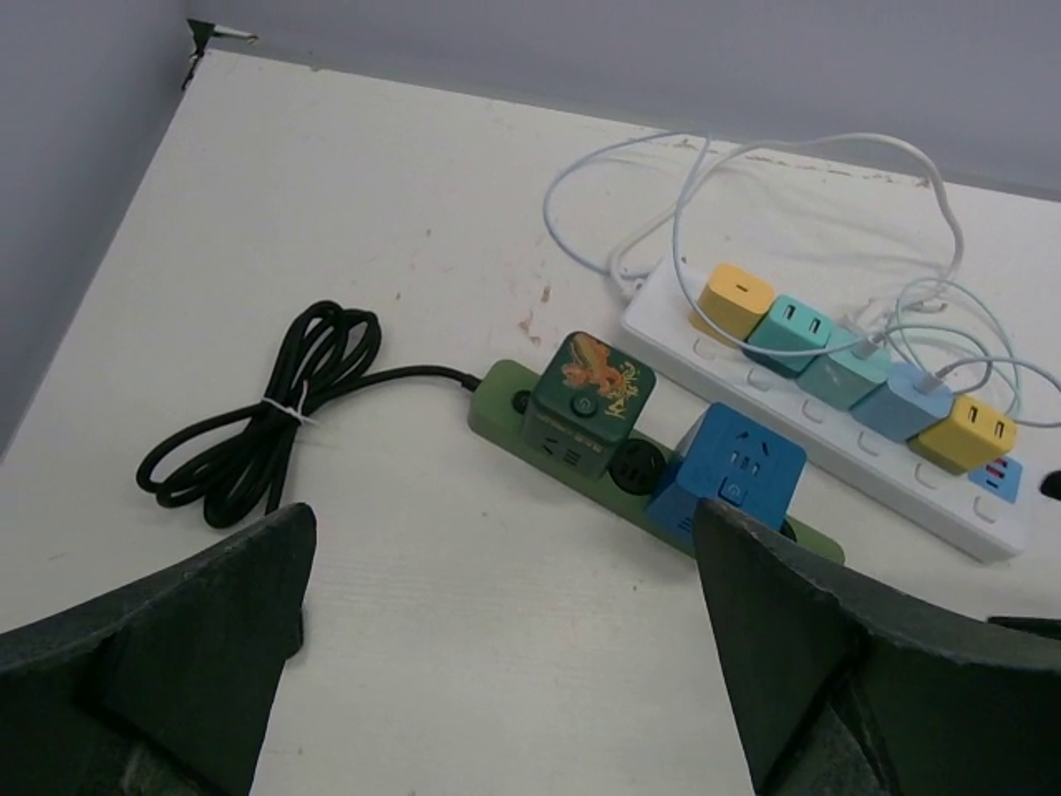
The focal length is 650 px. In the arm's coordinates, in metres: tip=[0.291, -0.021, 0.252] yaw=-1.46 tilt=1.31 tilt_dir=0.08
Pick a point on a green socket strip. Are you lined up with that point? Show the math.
Green socket strip: pixel (494, 418)
Spot straight below the gripper: (471, 639)
Gap right in the image ≈ 0.008 m
Gap up in the image ≈ 0.127 m
Image right, in the arm's axes = (cos(yaw), sin(yaw)) = (cos(-1.46), sin(-1.46)) = (0.111, -0.994)
Image up, in the arm's axes = (-sin(yaw), cos(yaw)) = (0.994, 0.111)
Move = gap right · image right + gap up · image up = 0.008 · (0.111, -0.994) + 0.127 · (0.994, 0.111) = (0.127, 0.006) m
Goal = tip + move = (0.291, -0.021) + (0.127, 0.006) = (0.418, -0.015) m
Distance to move = √(0.127² + 0.006²) = 0.127 m
Lined up (within 0.02 m)? 0.127 ≥ 0.02, so no
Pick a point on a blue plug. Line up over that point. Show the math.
Blue plug: pixel (731, 456)
Spot straight below the gripper: (471, 639)
Gap right in the image ≈ 0.130 m
Gap up in the image ≈ 0.083 m
Image right, in the arm's axes = (cos(yaw), sin(yaw)) = (cos(-1.46), sin(-1.46)) = (0.111, -0.994)
Image up, in the arm's axes = (-sin(yaw), cos(yaw)) = (0.994, 0.111)
Move = gap right · image right + gap up · image up = 0.130 · (0.111, -0.994) + 0.083 · (0.994, 0.111) = (0.097, -0.120) m
Goal = tip + move = (0.291, -0.021) + (0.097, -0.120) = (0.388, -0.141) m
Distance to move = √(0.097² + (-0.120)²) = 0.154 m
Lined up to begin with (within 0.02 m)? 0.154 ≥ 0.02, so no
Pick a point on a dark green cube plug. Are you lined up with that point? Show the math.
Dark green cube plug: pixel (591, 393)
Spot straight below the gripper: (471, 639)
Gap right in the image ≈ 0.055 m
Gap up in the image ≈ 0.114 m
Image right, in the arm's axes = (cos(yaw), sin(yaw)) = (cos(-1.46), sin(-1.46)) = (0.111, -0.994)
Image up, in the arm's axes = (-sin(yaw), cos(yaw)) = (0.994, 0.111)
Move = gap right · image right + gap up · image up = 0.055 · (0.111, -0.994) + 0.114 · (0.994, 0.111) = (0.119, -0.042) m
Goal = tip + move = (0.291, -0.021) + (0.119, -0.042) = (0.410, -0.063) m
Distance to move = √(0.119² + (-0.042)²) = 0.126 m
Lined up (within 0.02 m)? 0.126 ≥ 0.02, so no
